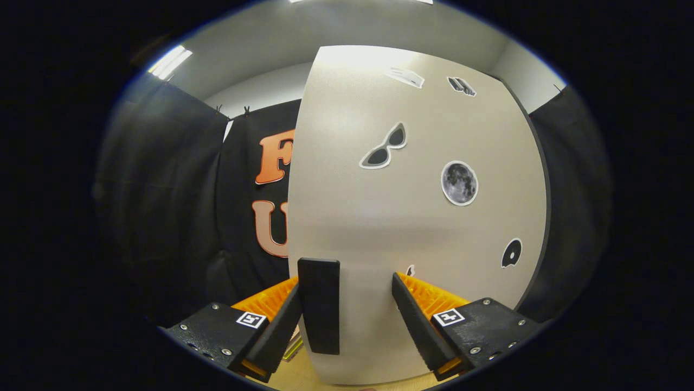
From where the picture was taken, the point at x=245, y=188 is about 85 cm away.
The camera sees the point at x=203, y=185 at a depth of 72 cm.
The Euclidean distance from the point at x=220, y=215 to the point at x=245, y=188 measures 25 cm.
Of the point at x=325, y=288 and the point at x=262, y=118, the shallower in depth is the point at x=325, y=288.
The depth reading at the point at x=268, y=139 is 86 cm.
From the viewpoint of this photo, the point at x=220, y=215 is 82 cm away.
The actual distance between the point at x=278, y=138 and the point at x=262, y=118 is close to 28 cm.
